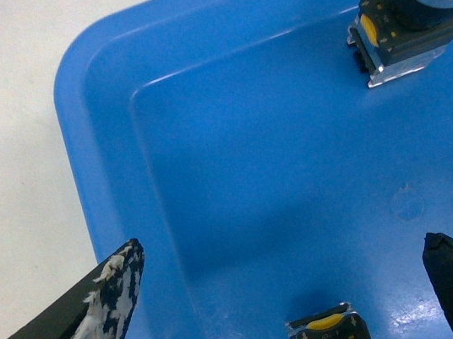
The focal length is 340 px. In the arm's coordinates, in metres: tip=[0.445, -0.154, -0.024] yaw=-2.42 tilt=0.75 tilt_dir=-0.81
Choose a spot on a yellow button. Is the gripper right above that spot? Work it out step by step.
Yellow button: at (328, 322)
Going straight down, the gripper lands at: (282, 250)
Gap right in the image ≈ 0.016 m
Gap up in the image ≈ -0.029 m
Image right, in the arm's axes = (cos(yaw), sin(yaw)) = (cos(-2.42), sin(-2.42)) = (-0.751, -0.661)
Image up, in the arm's axes = (-sin(yaw), cos(yaw)) = (0.661, -0.751)
Move = gap right × image right + gap up × image up = 0.016 × (-0.751, -0.661) + (-0.029) × (0.661, -0.751) = (-0.031, 0.011) m
Target = tip + move = (0.445, -0.154) + (-0.031, 0.011) = (0.414, -0.143) m
Distance to move = √((-0.031)² + 0.011²) = 0.033 m
Lined up (within 0.02 m)? 0.033 ≥ 0.02, so no
